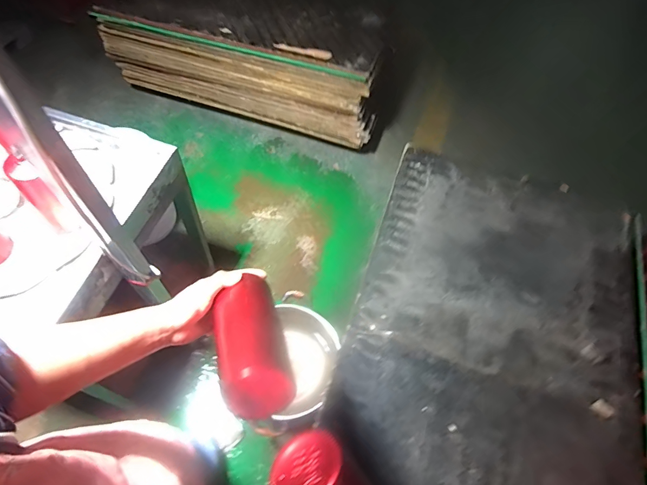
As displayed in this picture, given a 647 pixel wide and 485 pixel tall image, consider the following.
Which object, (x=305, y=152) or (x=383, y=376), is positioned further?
(x=305, y=152)

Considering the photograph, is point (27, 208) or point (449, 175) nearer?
point (27, 208)

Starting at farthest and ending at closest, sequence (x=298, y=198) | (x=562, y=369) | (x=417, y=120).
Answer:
(x=417, y=120) → (x=298, y=198) → (x=562, y=369)

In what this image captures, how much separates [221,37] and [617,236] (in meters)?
1.48

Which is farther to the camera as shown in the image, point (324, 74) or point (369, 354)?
point (324, 74)

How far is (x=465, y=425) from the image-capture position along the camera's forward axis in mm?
817

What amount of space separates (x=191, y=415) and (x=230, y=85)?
4.284ft

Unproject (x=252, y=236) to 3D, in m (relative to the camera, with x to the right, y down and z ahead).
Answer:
(-0.293, -0.024, 1.630)

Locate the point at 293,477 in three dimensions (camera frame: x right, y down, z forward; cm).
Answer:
(-3.1, 23.6, 40.5)

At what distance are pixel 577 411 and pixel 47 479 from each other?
36.89 inches

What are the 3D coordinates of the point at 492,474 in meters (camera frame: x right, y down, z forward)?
(0.312, 0.431, 0.774)

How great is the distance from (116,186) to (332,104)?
0.98 m

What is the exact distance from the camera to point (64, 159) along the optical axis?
826 millimetres

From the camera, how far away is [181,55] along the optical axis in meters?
1.65

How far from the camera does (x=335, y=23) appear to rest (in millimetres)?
1700

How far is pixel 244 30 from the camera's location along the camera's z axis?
158.5 cm

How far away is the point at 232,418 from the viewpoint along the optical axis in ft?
4.11

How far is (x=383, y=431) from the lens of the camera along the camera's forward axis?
0.80 meters

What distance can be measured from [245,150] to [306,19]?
1.966 feet

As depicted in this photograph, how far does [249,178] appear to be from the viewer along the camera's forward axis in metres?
1.76

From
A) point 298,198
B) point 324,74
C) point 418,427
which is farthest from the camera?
point 298,198

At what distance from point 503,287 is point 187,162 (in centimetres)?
136.5

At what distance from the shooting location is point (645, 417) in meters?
0.87
